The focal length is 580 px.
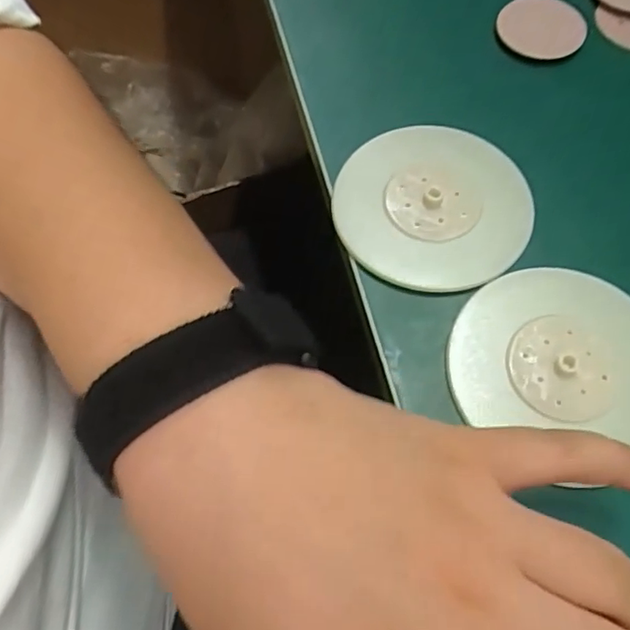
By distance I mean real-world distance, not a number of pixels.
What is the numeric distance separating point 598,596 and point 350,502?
0.239ft

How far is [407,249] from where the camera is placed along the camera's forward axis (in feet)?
0.812

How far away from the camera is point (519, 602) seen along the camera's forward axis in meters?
0.147

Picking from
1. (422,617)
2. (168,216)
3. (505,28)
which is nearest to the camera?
(422,617)

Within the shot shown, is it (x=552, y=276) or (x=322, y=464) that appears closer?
(x=322, y=464)

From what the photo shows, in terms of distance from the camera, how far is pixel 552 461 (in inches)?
6.53

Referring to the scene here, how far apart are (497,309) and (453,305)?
0.057 ft

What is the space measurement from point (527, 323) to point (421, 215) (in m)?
0.064

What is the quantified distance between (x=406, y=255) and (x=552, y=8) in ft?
0.535

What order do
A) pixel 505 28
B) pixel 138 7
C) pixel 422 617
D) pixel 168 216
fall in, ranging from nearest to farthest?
pixel 422 617 < pixel 168 216 < pixel 505 28 < pixel 138 7

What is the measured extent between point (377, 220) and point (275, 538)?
152 millimetres

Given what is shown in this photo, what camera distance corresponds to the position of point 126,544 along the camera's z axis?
277 millimetres

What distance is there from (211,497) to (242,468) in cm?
1.0

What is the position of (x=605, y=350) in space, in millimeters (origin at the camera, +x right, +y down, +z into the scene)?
(112, 13, 222)

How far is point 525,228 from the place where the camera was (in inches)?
9.52

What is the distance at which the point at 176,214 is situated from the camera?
0.717 ft

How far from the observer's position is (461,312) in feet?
0.767

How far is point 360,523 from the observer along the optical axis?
0.144m

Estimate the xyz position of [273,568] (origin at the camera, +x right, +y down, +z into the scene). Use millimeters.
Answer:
(-10, 61, 140)

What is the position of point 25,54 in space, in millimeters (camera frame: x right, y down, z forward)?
(-117, -105, 233)

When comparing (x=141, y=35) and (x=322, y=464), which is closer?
(x=322, y=464)

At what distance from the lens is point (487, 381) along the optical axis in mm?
223

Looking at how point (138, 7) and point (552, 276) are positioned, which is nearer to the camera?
point (552, 276)
